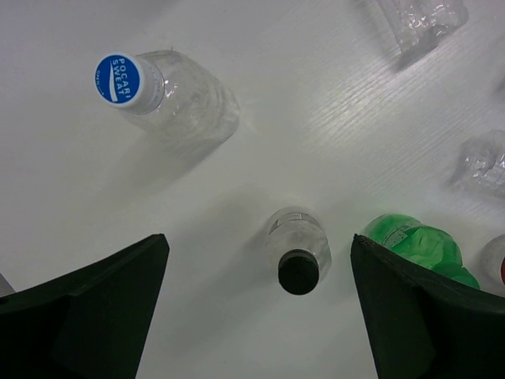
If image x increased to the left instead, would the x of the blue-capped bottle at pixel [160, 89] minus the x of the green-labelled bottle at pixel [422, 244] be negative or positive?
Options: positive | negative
positive

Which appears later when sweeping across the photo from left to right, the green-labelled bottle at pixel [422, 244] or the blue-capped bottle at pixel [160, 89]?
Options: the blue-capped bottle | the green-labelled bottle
the green-labelled bottle

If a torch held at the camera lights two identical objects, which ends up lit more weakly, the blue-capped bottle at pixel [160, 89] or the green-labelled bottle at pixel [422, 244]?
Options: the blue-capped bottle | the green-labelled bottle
the green-labelled bottle

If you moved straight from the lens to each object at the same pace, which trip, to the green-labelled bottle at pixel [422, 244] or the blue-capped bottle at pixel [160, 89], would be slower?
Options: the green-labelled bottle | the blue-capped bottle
the green-labelled bottle

